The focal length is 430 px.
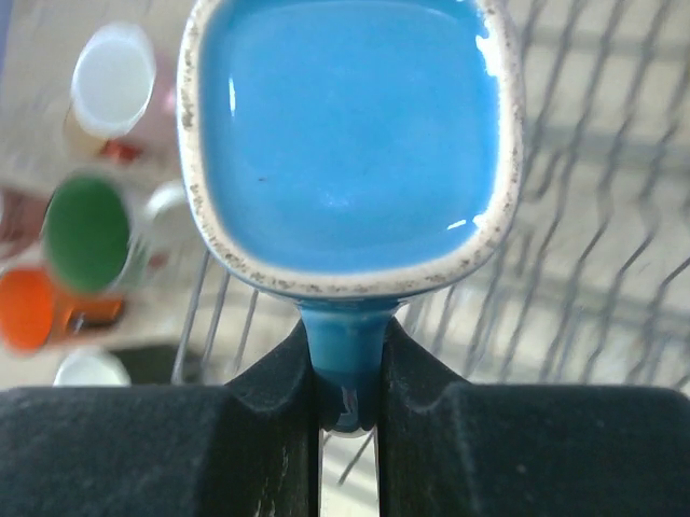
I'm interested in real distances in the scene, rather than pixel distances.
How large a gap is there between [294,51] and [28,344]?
464 millimetres

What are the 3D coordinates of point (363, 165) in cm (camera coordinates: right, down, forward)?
(0.2, -1.6, 6.9)

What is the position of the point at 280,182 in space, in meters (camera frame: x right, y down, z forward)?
(-0.012, -0.013, 0.069)

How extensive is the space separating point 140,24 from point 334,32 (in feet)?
1.681

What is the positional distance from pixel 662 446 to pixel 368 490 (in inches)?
15.74

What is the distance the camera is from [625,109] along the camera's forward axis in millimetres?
313

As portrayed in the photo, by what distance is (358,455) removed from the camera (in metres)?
0.378

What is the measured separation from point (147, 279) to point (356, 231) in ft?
1.131

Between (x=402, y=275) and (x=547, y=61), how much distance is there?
338mm

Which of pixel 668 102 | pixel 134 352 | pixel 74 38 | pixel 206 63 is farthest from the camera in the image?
pixel 74 38

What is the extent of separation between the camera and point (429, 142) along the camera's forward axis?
0.069 m

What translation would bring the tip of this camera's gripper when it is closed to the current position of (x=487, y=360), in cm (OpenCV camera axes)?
(11.3, 6.3, 19.7)

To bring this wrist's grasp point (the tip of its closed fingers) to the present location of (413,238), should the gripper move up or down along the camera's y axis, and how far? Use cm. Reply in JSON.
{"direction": "up", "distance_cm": 2.0}

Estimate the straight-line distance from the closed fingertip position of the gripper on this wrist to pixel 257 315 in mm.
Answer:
286

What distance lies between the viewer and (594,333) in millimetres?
322

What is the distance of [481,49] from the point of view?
0.226 feet

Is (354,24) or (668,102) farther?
(668,102)

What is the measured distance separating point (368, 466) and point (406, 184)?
369 millimetres

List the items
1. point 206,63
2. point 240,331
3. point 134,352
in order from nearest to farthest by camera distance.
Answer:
point 206,63, point 134,352, point 240,331

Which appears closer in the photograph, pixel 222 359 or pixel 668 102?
pixel 668 102

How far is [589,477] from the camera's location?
0.099 ft

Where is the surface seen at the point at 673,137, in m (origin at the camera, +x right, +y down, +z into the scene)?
(0.233, -0.092, 0.303)

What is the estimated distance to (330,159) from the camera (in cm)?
6.8

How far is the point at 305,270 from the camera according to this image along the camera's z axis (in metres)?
0.070

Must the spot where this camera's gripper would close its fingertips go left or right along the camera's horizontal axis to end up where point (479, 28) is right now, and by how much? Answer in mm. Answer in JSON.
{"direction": "right", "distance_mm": 22}

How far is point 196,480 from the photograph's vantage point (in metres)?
0.033

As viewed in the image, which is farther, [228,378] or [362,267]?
[228,378]
